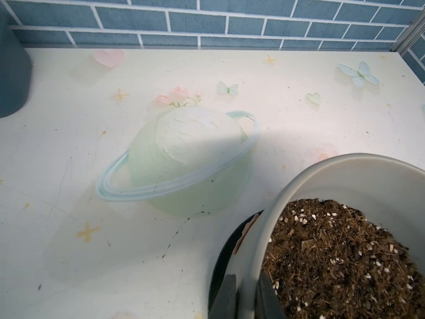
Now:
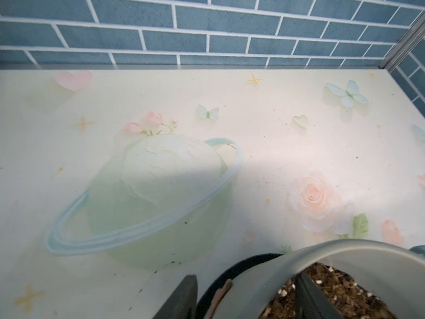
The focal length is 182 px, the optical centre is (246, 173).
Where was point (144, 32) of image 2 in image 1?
[170, 13]
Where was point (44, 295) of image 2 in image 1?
[98, 231]
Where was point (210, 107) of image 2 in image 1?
[230, 83]
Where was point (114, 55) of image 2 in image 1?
[142, 36]
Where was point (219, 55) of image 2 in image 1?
[237, 37]
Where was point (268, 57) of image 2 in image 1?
[282, 39]
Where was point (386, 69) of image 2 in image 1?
[397, 52]
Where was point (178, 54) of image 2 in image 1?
[199, 35]
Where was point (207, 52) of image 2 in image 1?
[226, 34]
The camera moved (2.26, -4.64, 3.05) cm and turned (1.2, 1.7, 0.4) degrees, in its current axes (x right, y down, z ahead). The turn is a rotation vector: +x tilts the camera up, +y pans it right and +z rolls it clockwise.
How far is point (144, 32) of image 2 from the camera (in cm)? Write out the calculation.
In image 1: (170, 13)
Lens distortion: small, but non-square pixels can throw off triangulation
Depth by eye ≈ 33.4 cm
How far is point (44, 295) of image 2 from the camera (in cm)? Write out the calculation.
In image 1: (98, 231)
Lens distortion: small, but non-square pixels can throw off triangulation
Depth by eye ≈ 19.3 cm
